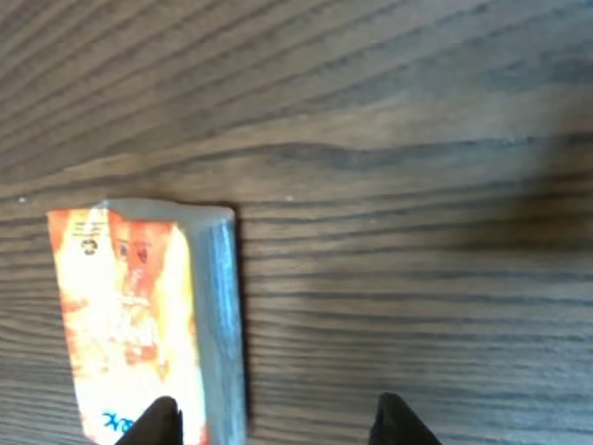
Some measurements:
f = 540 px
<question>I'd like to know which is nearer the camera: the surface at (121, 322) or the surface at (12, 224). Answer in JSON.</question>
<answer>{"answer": "surface at (121, 322)"}</answer>
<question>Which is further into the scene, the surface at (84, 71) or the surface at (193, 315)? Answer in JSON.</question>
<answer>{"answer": "surface at (84, 71)"}</answer>
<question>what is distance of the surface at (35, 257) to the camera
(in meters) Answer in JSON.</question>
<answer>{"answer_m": 0.195}</answer>
